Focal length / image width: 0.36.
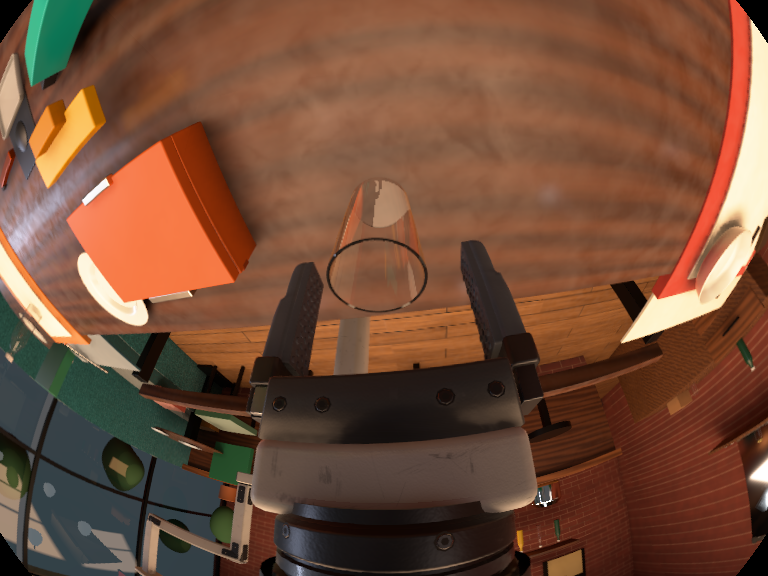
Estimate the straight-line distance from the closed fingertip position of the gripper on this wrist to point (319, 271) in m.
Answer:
0.175

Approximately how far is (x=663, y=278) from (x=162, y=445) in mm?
3560

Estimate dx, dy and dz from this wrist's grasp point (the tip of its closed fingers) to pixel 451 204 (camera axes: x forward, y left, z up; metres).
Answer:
(0.103, -0.058, 0.063)

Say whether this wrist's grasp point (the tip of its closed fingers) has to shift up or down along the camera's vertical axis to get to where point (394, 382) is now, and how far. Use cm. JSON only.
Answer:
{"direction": "down", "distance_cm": 3.6}

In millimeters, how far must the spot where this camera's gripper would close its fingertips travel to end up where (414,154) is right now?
121

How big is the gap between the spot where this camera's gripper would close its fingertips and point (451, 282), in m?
0.186

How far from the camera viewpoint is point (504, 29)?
12.1cm

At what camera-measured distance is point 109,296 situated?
0.315 meters

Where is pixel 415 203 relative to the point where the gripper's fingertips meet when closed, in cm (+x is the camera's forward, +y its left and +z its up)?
(10.3, -2.6, 6.3)

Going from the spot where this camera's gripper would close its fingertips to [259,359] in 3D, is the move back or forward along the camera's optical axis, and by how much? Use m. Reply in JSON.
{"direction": "back", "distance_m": 0.042}

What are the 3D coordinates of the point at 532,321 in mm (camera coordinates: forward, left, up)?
(1636, -989, -223)

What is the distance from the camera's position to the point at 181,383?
187.7cm

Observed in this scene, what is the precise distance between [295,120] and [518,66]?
7.01 inches

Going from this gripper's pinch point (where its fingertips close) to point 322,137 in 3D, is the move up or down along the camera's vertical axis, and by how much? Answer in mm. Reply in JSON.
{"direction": "up", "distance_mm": 107}

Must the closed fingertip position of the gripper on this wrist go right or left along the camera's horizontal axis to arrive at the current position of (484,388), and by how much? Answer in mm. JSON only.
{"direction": "right", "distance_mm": 23}

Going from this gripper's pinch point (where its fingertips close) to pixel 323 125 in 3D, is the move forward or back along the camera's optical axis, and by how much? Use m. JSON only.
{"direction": "forward", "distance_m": 0.053}

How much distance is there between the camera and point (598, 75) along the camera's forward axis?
0.129m

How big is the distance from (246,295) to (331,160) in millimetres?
206

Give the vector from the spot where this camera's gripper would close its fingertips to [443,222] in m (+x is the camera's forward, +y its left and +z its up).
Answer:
(0.117, -0.053, 0.050)

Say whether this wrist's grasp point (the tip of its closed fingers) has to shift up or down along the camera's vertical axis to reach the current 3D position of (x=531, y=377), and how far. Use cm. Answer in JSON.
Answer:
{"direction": "down", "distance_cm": 3.8}
